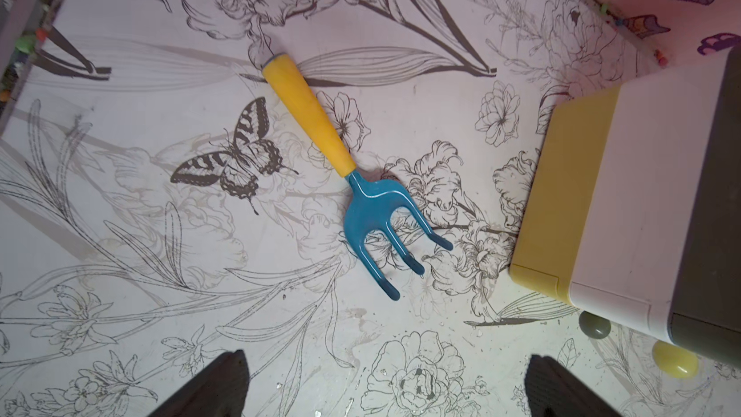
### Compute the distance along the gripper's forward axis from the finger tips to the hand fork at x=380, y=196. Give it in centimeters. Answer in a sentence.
The approach depth from the fingertips to the hand fork at x=380, y=196 is about 18.4 cm.

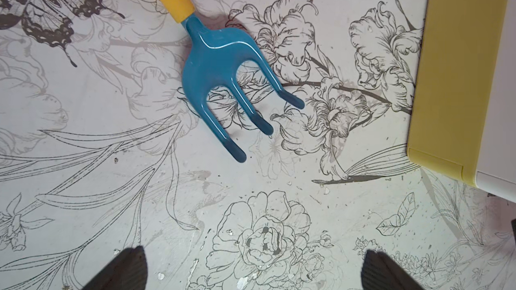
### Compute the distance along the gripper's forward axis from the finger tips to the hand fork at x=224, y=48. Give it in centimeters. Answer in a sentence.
The approach depth from the fingertips to the hand fork at x=224, y=48 is about 15.2 cm.

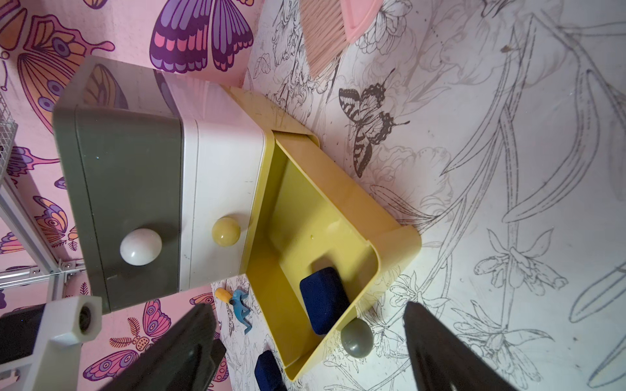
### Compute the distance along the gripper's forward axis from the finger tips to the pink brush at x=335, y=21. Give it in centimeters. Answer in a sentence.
The approach depth from the fingertips to the pink brush at x=335, y=21 is about 21.1 cm.

